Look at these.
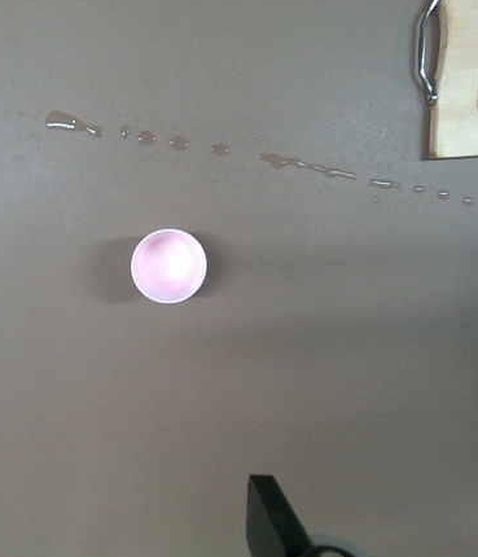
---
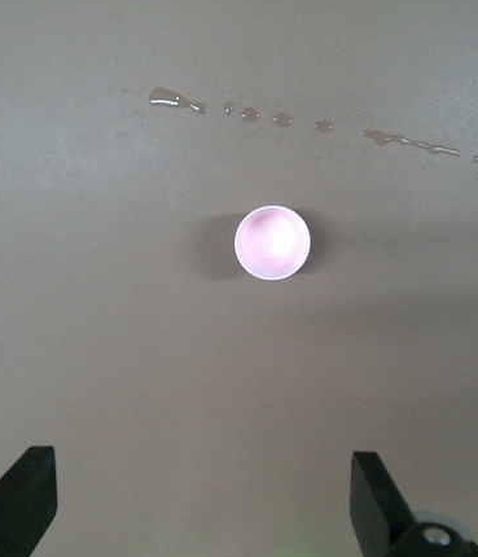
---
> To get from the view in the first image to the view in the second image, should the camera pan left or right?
left
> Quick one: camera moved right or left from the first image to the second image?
left
